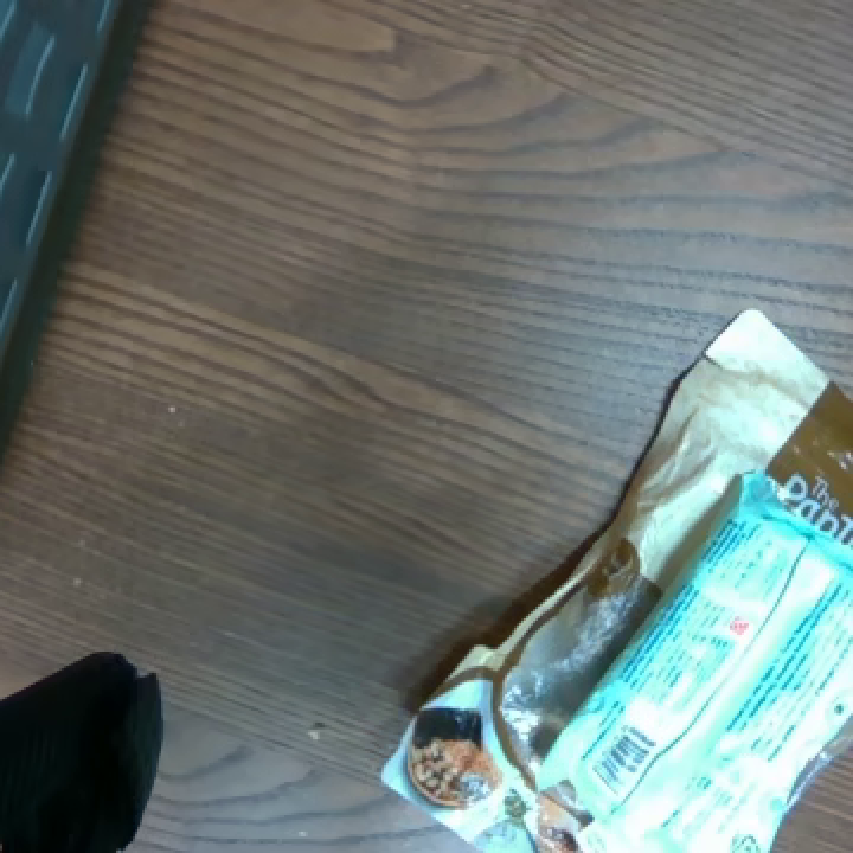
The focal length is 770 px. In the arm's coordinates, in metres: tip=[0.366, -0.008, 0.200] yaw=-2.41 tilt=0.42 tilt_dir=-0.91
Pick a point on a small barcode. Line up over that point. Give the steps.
Small barcode: at (624, 759)
Spot straight below the gripper: (496, 494)
Error right in the picture ≈ 0.042 m
Error up in the picture ≈ -0.082 m
Picture right, in the arm's axes = (cos(yaw), sin(yaw)) = (cos(-2.41), sin(-2.41)) = (-0.744, -0.668)
Picture up, in the arm's axes = (-sin(yaw), cos(yaw)) = (0.668, -0.744)
Move = error right × picture right + error up × picture up = 0.042 × (-0.744, -0.668) + (-0.082) × (0.668, -0.744) = (-0.086, 0.033) m
Goal = tip + move = (0.366, -0.008) + (-0.086, 0.033) = (0.280, 0.025) m
Distance to move = √((-0.086)² + 0.033²) = 0.092 m
Lined up before the move (within 0.02 m)? 0.092 ≥ 0.02, so no
